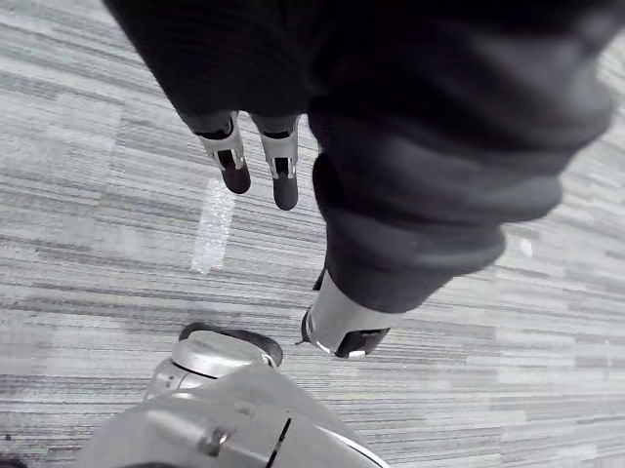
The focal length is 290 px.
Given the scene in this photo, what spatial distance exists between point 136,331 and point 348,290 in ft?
1.757

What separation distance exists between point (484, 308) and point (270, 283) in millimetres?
563

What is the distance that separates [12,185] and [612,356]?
1523 millimetres

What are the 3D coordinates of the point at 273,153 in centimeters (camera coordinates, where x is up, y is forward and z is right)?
(5.1, 16.2, -2.6)

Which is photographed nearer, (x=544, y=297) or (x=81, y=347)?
(x=81, y=347)

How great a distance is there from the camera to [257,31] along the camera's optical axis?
6.3cm

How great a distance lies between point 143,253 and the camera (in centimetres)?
51.5

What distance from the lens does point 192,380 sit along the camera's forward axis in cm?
34.7

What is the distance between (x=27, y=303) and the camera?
0.459 metres

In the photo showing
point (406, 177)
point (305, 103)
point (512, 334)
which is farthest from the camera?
point (512, 334)

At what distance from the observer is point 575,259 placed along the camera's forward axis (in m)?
0.903

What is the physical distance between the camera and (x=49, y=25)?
49.2cm

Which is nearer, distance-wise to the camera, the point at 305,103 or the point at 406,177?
the point at 406,177

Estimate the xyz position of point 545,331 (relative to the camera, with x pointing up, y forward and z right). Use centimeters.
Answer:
(-23.1, 83.2, 62.6)

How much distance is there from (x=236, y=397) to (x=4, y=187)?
1.841ft

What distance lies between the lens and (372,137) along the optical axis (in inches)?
2.40

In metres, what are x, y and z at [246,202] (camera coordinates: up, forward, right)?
(0.089, 0.581, -0.145)

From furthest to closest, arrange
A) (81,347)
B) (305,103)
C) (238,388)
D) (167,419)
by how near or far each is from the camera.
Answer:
(81,347) > (238,388) > (167,419) > (305,103)

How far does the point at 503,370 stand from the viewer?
2.537ft

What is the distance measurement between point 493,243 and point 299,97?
0.217ft

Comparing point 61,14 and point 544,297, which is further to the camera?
point 544,297

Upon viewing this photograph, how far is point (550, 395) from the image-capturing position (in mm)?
816

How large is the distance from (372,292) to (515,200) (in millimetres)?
42
